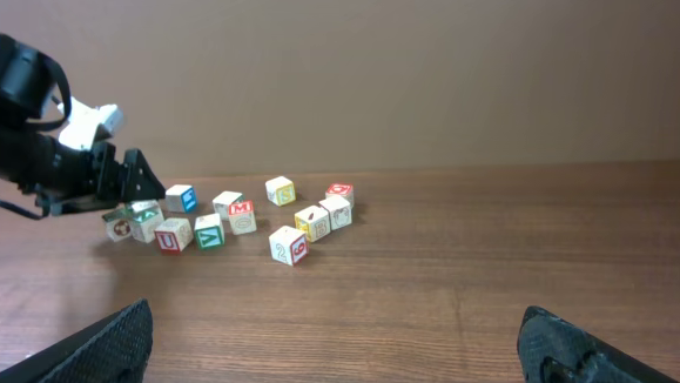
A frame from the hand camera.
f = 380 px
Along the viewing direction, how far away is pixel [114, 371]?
0.08 m.
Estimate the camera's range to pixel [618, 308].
0.33 m.
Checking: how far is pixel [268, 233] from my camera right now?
0.49 m.
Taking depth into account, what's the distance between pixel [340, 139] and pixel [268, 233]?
0.21 m.
